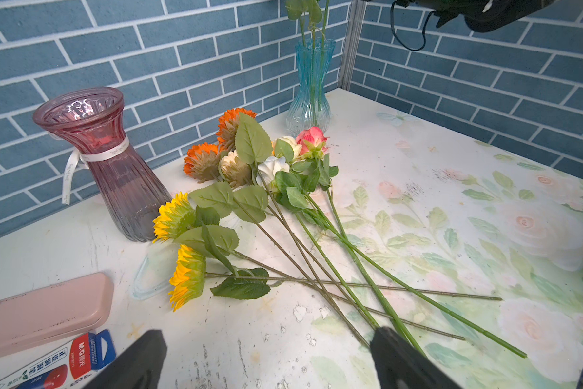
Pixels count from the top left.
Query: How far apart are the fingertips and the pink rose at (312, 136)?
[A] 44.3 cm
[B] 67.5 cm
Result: A
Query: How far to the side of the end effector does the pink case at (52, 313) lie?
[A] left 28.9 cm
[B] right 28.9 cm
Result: A
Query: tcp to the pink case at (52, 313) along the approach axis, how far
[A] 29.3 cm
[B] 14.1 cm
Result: B
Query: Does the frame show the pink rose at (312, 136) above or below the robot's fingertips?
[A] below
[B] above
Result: B
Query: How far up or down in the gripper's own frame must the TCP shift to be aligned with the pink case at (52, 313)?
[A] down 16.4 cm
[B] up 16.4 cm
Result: A
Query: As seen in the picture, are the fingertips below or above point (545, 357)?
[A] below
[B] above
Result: B
